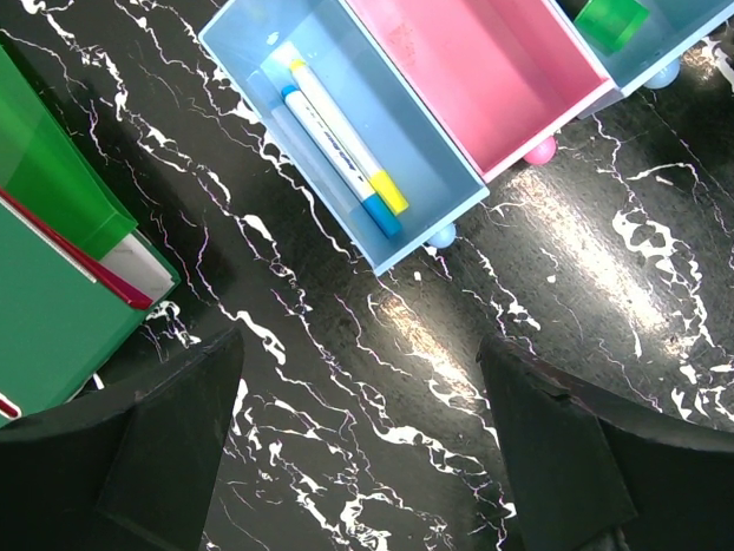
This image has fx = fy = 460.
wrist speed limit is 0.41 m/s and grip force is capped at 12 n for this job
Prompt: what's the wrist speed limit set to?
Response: the wrist speed limit is 0.41 m/s.

Prompt: The pink bin located at (485, 64) — depth? Tell me briefly.
Response: 11.5 in or so.

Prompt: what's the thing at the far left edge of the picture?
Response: it's a green box-like object with a dark red strip along it.

Prompt: Does point (490, 113) fall at a range of less than 20 in from the camera? Yes or no?
Response: Yes.

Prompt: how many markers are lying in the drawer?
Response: there are two markers.

Prompt: Can you tell how far the blue-capped marker located at (342, 164) is from the camera? Tell me briefly.
Response: Around 12.2 in.

Prompt: Work out how far the yellow-capped marker located at (343, 135) is from the camera's viewpoint. Answer in a sentence.
Response: I'd estimate 12.1 in.

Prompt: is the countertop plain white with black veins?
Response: no, it's black with white veins

